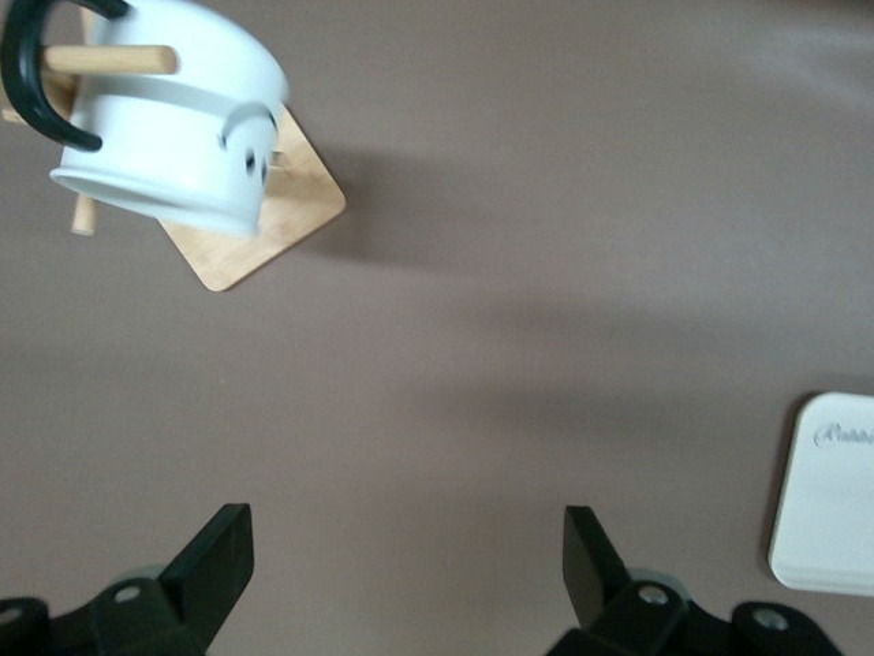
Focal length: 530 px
How far are the tips of the gripper jaws from the handle at (59, 129)?
Answer: 206 mm
gap between jaw tips and the cup?
Answer: 190 mm
